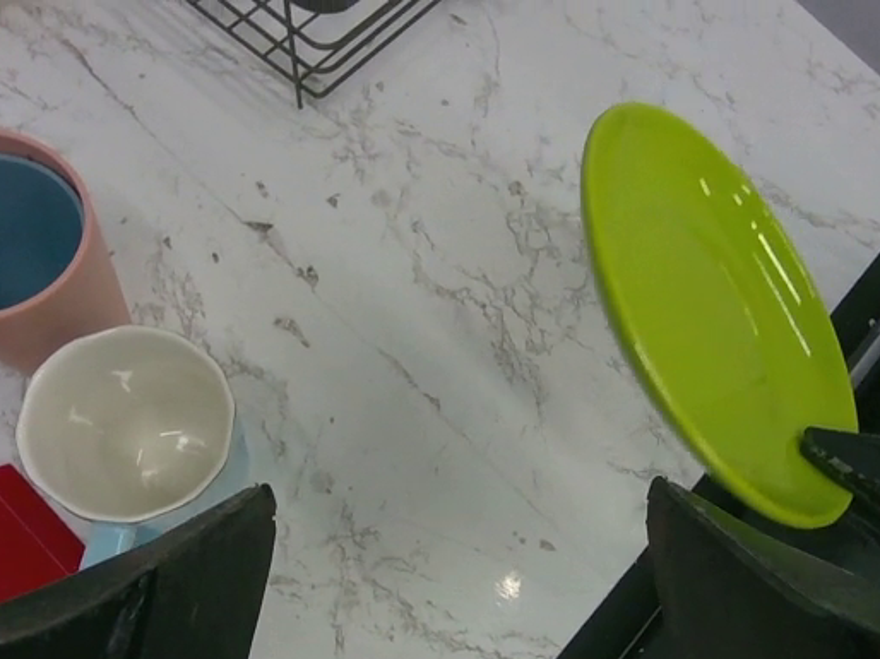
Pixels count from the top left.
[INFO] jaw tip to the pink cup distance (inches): 11.9
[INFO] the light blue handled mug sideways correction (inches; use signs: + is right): -7.1
